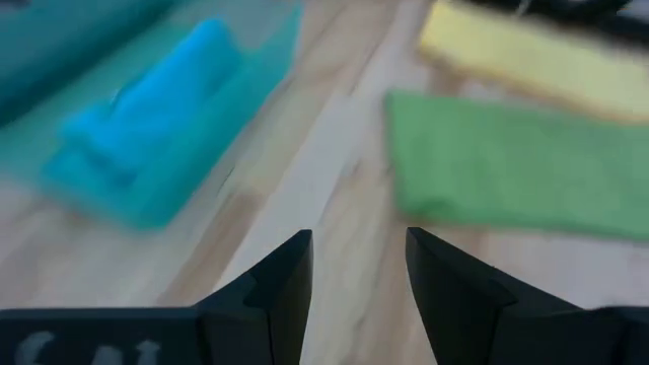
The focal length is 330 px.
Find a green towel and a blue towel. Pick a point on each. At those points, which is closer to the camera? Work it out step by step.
Green towel: pixel (503, 165), depth ≈ 30.3 cm
Blue towel: pixel (118, 135), depth ≈ 19.7 cm
Comparison: 19.7 < 30.3
Closer: blue towel
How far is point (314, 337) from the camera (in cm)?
20.0
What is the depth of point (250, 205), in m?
0.246
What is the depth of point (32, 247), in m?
0.207
